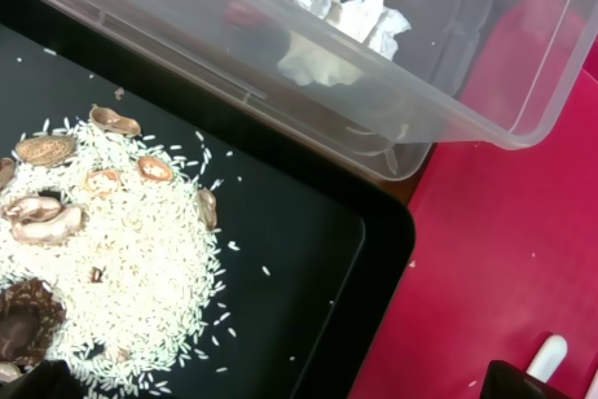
Estimate the left/right move needed to align the gripper with the shallow black rectangular tray at [307, 246]. Use mm.
Answer:
16 right
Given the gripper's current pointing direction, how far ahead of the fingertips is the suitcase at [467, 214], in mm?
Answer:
No suitcase in view
